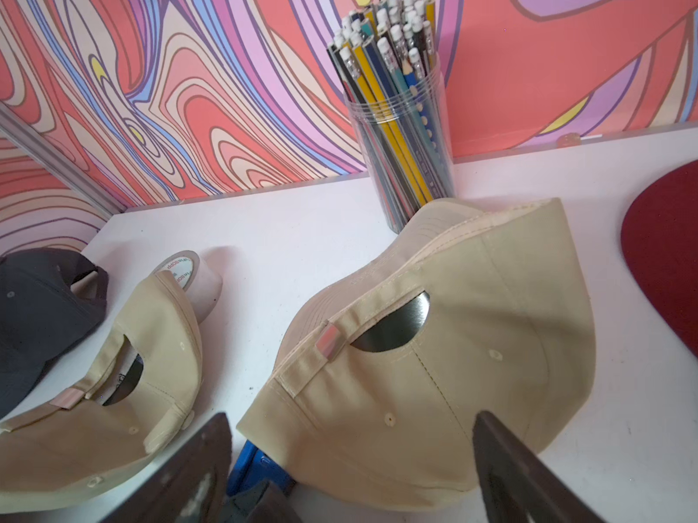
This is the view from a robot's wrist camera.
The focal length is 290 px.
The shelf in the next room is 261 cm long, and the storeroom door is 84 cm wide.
<question>Quick check: fingertips to the beige baseball cap at 426,362, along the approach axis, how far? Reply in plain English.</question>
<answer>Something like 11.0 centimeters.</answer>
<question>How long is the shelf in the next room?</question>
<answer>261 cm.</answer>
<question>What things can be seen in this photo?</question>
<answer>There are two beige caps, a dark cap, a dark red item at the right edge, a roll of tape, a clear container of pencils, a blue object and a patterned backdrop.</answer>
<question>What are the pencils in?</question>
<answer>A clear cylindrical container.</answer>
<question>Does the ray from the fingers go within 5 centimeters of the beige baseball cap at 426,362?</question>
<answer>no</answer>
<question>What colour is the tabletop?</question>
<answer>The tabletop is white.</answer>
